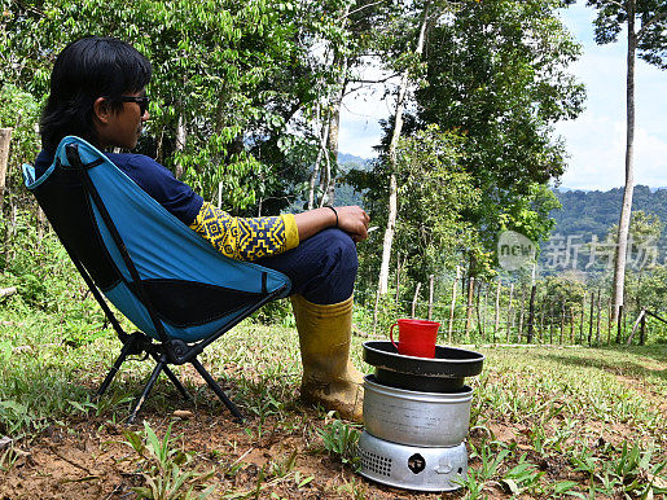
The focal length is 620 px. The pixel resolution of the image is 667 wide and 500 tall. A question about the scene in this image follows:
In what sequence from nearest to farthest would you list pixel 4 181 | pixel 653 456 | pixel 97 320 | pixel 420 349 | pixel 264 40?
pixel 420 349 < pixel 653 456 < pixel 97 320 < pixel 4 181 < pixel 264 40

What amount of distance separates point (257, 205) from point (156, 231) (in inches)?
544

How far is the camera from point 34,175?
2.10 metres

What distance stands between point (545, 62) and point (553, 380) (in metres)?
18.3

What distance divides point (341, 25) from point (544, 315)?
8679 millimetres

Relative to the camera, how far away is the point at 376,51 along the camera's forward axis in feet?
59.0

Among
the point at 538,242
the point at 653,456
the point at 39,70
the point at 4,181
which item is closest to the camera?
the point at 653,456

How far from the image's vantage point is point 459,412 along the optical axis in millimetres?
2012

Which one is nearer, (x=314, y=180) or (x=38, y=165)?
(x=38, y=165)

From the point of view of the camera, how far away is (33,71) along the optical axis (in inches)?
387

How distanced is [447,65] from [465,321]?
36.4 feet

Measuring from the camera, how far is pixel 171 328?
2.21 m

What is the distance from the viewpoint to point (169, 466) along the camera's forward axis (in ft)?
5.62

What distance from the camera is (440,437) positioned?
1993mm

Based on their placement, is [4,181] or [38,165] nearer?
[38,165]

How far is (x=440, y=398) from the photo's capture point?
1961mm

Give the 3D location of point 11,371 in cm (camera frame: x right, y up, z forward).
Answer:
(-160, -60, 295)

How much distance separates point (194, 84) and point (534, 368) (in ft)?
22.8

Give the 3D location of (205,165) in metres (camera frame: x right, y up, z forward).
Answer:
(-2.22, 1.47, 10.59)

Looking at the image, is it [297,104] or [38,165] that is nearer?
[38,165]

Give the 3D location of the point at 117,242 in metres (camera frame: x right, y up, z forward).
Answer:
(-0.71, 0.02, 1.98)

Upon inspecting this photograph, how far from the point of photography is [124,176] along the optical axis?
1897 millimetres

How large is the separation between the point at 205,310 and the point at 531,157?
21215 millimetres
